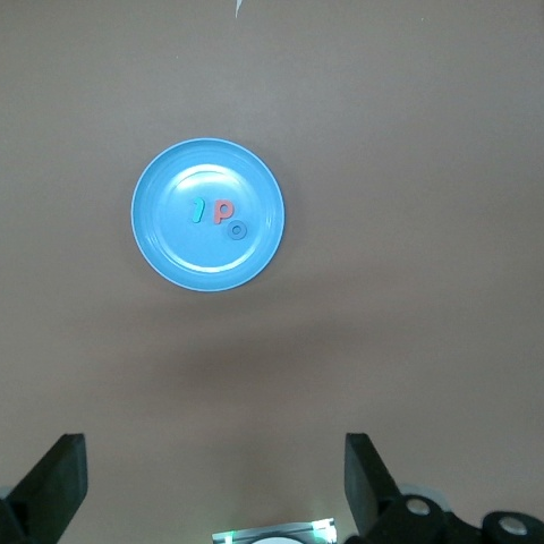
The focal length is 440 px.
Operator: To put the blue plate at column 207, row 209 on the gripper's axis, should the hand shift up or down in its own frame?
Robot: Up.
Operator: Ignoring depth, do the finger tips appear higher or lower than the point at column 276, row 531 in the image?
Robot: Higher.
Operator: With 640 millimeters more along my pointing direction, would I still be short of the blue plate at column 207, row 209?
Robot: No.
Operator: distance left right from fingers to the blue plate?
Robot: Left: 39 millimeters.
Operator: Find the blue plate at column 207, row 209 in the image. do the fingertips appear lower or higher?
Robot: Lower.
